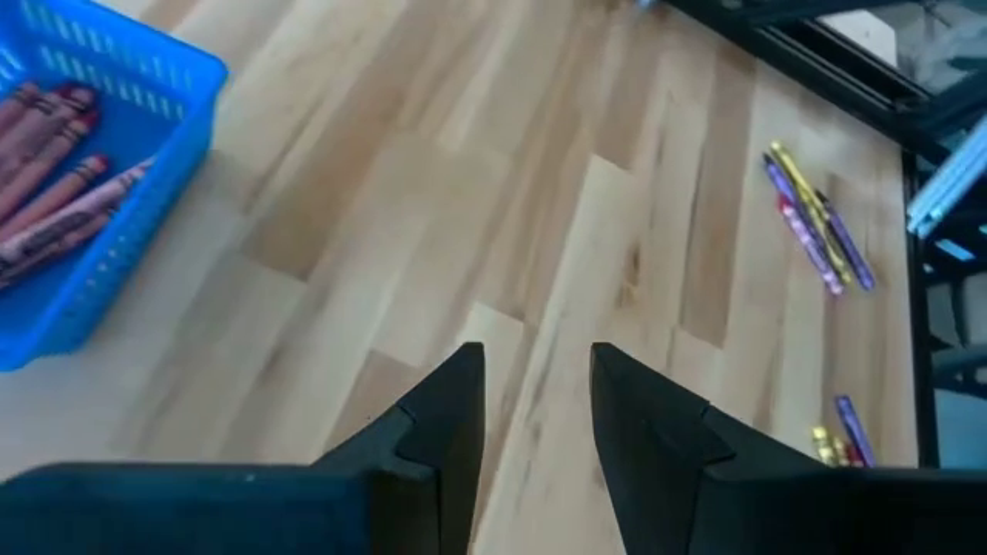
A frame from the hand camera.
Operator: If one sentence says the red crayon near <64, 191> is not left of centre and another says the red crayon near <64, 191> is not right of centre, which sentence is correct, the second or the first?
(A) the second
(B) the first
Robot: A
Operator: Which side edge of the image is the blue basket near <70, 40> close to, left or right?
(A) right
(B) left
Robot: B
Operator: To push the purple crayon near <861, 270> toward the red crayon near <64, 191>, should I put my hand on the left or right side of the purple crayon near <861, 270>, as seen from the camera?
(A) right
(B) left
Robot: A
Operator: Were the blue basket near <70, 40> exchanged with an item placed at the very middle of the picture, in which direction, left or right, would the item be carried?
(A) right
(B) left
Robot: B
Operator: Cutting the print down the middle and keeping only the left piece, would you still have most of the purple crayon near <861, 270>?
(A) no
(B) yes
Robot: A
